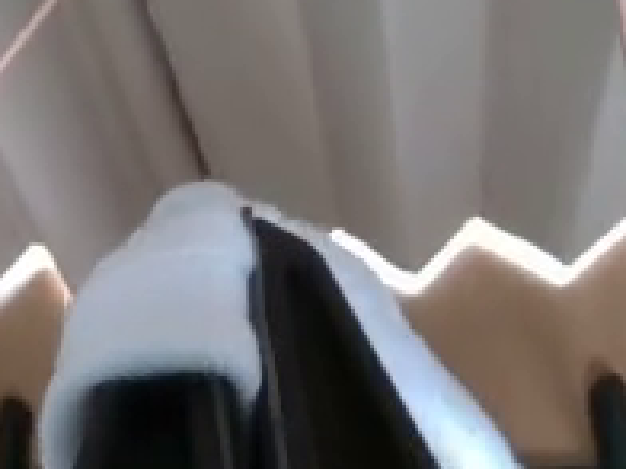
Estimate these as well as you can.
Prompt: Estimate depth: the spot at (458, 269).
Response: Looks like 141 centimeters.

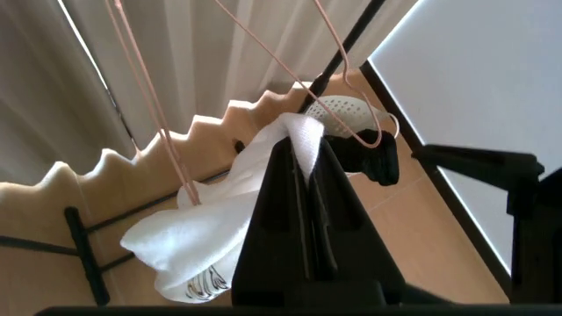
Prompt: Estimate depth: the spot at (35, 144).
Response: Looks like 96 centimeters.

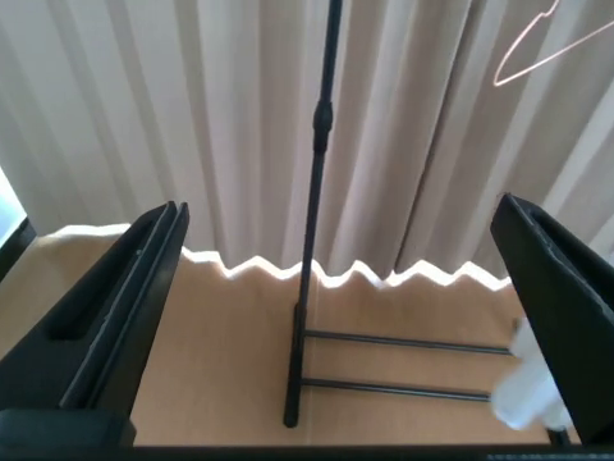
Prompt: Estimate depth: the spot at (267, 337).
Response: Looks like 137 centimeters.

